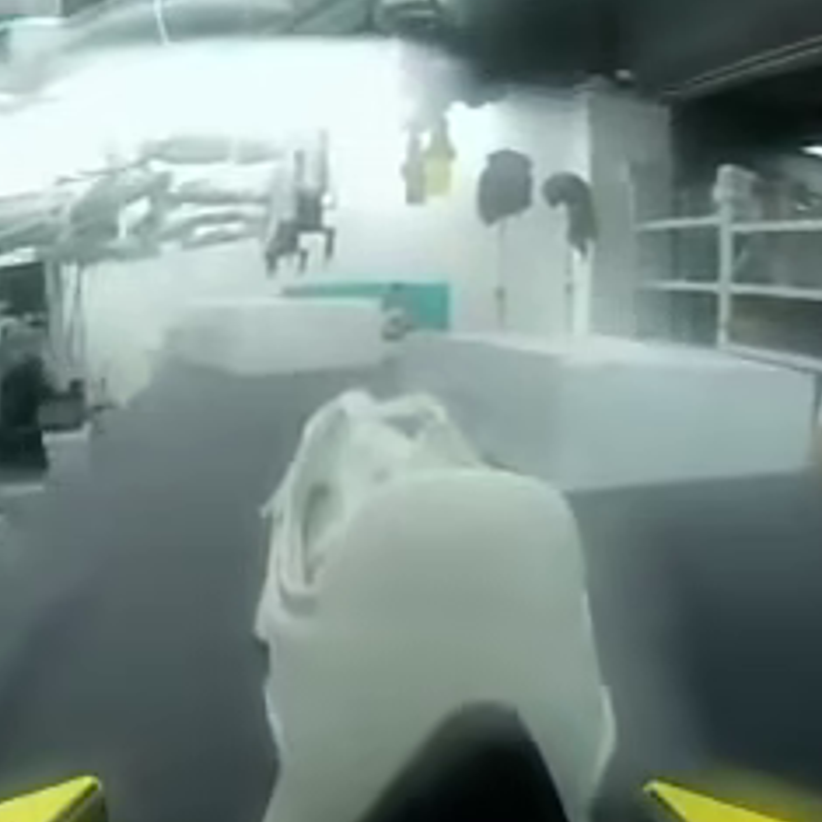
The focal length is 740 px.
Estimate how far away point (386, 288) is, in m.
2.009
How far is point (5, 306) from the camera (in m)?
3.838
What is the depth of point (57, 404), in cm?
330.4
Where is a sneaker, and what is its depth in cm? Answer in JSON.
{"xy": [414, 627], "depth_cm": 13.0}
